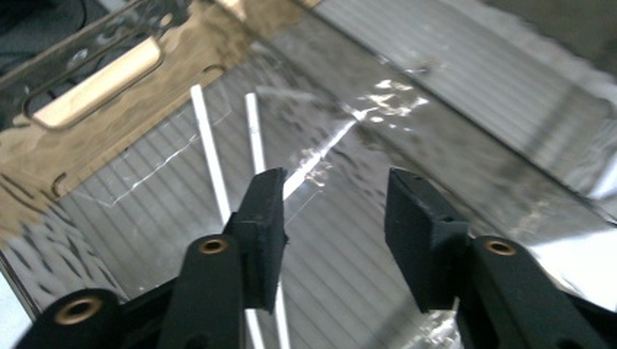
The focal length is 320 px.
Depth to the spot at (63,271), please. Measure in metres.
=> The depth is 0.160 m.
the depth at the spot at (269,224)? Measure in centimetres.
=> Somewhere near 7.3 cm.
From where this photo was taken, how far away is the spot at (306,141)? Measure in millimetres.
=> Looks like 227 mm.
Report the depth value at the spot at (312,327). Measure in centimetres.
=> Somewhere near 18.4 cm.
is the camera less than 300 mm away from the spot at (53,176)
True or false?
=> true
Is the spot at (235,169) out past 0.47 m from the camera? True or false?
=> false
